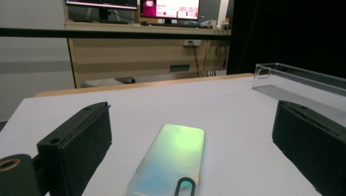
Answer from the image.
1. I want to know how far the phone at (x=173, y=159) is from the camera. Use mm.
238 millimetres.
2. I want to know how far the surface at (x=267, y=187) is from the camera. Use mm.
206 millimetres.
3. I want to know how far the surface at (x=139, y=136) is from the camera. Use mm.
283 millimetres.
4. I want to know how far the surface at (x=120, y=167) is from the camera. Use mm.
220 millimetres.
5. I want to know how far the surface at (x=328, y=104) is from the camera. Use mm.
372 millimetres.
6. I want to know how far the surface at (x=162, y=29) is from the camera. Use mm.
1471 millimetres.
